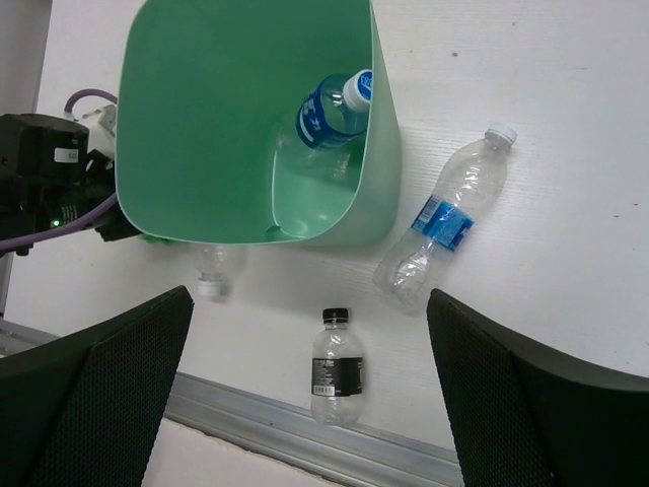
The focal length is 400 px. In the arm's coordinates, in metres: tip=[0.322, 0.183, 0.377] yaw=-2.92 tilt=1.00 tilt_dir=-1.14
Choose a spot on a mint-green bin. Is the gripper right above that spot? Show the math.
Mint-green bin: at (204, 122)
Spot straight below the gripper: (411, 284)
Offset right in the picture ~ -0.189 m
Offset up in the picture ~ 0.165 m
Picture right, in the arm's axes = (cos(yaw), sin(yaw)) = (cos(-2.92), sin(-2.92)) = (-0.976, -0.220)
Picture up, in the arm's axes = (-sin(yaw), cos(yaw)) = (0.220, -0.976)
Move = offset right * picture right + offset up * picture up = -0.189 * (-0.976, -0.220) + 0.165 * (0.220, -0.976) = (0.221, -0.119) m
Target = tip + move = (0.322, 0.183) + (0.221, -0.119) = (0.543, 0.064) m
Length of the move = sqrt(0.221**2 + (-0.119)**2) = 0.251 m
Lined up (within 0.02 m)? 0.251 >= 0.02, so no
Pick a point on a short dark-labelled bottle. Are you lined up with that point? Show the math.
Short dark-labelled bottle: at (335, 367)
Spot straight below the gripper: (411, 284)
Offset right in the picture ~ -0.082 m
Offset up in the picture ~ -0.097 m
Picture right, in the arm's axes = (cos(yaw), sin(yaw)) = (cos(-2.92), sin(-2.92)) = (-0.976, -0.220)
Picture up, in the arm's axes = (-sin(yaw), cos(yaw)) = (0.220, -0.976)
Move = offset right * picture right + offset up * picture up = -0.082 * (-0.976, -0.220) + (-0.097) * (0.220, -0.976) = (0.059, 0.113) m
Target = tip + move = (0.322, 0.183) + (0.059, 0.113) = (0.381, 0.296) m
Length of the move = sqrt(0.059**2 + 0.113**2) = 0.127 m
Lined up (within 0.02 m)? 0.127 >= 0.02, so no
